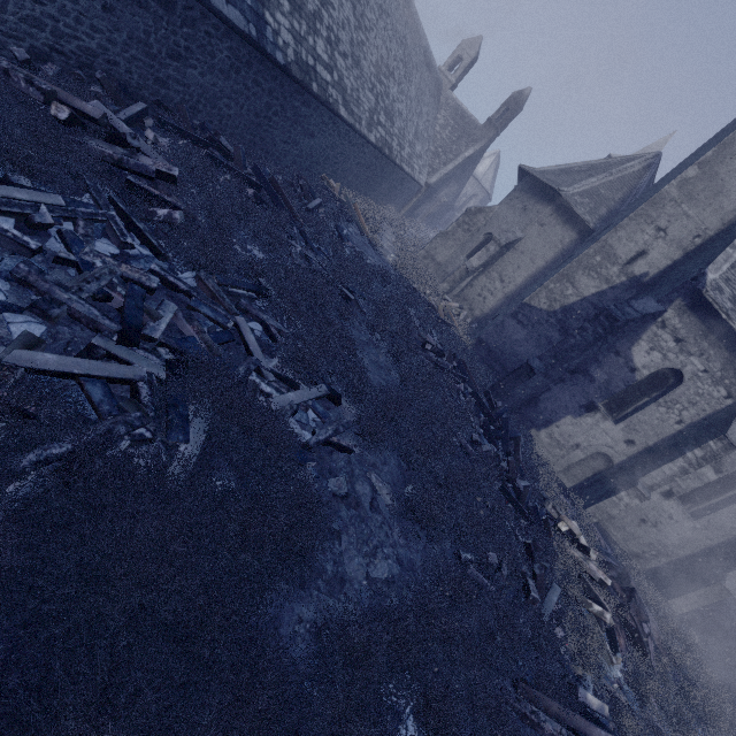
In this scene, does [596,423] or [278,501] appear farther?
[596,423]

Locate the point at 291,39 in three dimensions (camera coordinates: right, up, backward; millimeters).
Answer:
(-2151, 9236, -10352)

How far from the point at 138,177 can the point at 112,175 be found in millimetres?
770

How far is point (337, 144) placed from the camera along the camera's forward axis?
15367 mm

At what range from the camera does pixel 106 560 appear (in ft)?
9.06

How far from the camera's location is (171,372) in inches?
176

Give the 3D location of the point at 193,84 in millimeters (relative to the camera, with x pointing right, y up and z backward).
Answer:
(-4228, 6879, -8930)

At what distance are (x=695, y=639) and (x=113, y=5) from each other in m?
22.8

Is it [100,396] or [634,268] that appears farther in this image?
[634,268]

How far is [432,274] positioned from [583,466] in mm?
12358

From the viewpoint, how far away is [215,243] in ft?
22.1

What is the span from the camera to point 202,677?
268 cm

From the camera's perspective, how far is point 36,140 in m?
4.99

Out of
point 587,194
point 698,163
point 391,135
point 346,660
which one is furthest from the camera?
point 391,135

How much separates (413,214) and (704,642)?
100 ft

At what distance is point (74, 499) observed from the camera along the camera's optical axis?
314 centimetres

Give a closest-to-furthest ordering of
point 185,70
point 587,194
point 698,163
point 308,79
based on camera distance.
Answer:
point 185,70, point 308,79, point 698,163, point 587,194

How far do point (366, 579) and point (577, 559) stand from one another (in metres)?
7.25

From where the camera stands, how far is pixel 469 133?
3050 cm

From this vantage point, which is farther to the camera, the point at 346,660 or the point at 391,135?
the point at 391,135

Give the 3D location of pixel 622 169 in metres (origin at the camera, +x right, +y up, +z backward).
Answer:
(12.05, 9.38, -17.41)

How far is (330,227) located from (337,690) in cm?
1215

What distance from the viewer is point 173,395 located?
4289 mm
